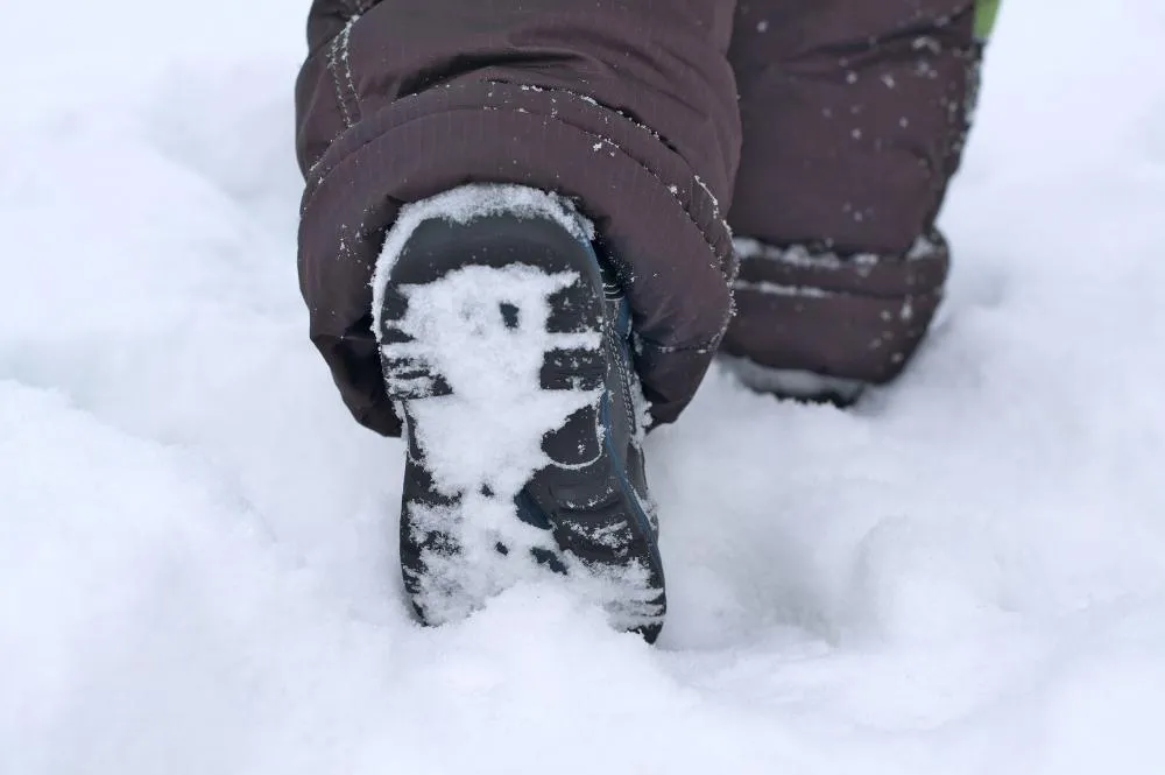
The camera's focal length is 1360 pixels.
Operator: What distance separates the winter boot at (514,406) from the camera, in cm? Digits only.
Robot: 46.9
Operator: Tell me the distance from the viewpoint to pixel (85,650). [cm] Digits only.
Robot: 41.1
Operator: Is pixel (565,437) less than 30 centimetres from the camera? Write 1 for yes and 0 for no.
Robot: 0
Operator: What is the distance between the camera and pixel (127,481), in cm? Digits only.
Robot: 46.1
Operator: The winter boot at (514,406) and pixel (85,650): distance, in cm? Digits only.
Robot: 15.7
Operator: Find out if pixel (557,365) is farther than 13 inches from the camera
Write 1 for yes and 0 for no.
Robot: 1
